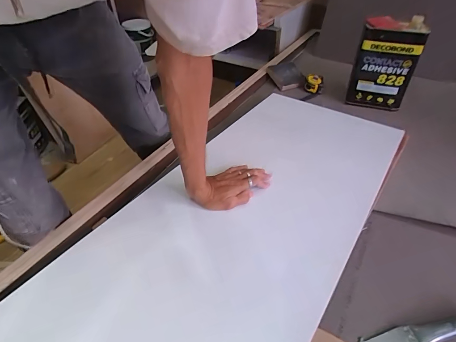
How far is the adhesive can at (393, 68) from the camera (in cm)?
93.2
